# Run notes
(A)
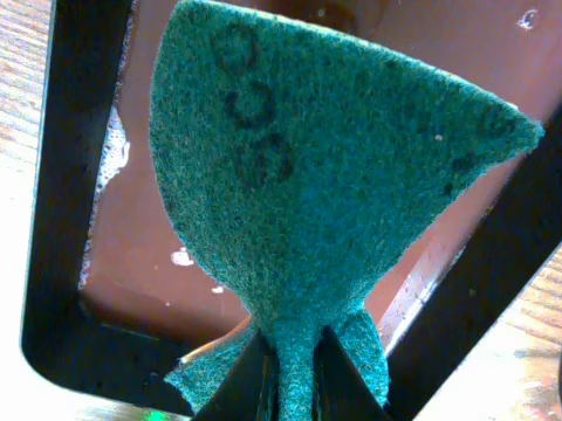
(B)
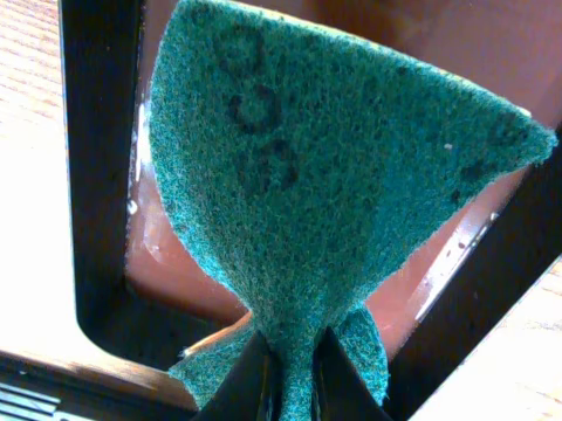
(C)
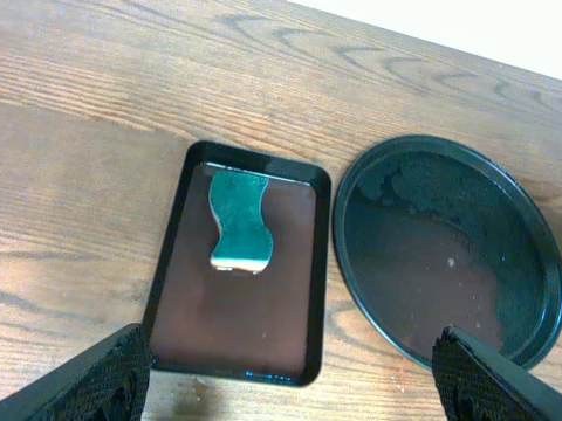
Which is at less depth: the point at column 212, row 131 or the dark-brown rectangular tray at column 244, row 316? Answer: the dark-brown rectangular tray at column 244, row 316
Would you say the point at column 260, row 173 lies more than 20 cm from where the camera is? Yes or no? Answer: yes
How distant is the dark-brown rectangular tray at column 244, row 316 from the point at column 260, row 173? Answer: 18.9 cm
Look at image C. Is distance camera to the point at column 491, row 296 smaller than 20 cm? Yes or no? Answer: no
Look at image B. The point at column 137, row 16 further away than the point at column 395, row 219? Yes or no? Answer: yes
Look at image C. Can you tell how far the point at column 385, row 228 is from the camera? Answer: 52.7 cm
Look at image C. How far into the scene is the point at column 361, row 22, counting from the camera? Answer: 71.5 cm
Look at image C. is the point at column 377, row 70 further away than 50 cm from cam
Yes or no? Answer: yes
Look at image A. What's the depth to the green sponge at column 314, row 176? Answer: 7.0 cm
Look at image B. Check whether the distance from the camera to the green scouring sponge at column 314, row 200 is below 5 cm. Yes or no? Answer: no
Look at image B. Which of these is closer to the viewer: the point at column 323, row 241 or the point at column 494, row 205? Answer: the point at column 323, row 241
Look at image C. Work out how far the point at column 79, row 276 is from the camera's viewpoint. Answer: 41.6 cm
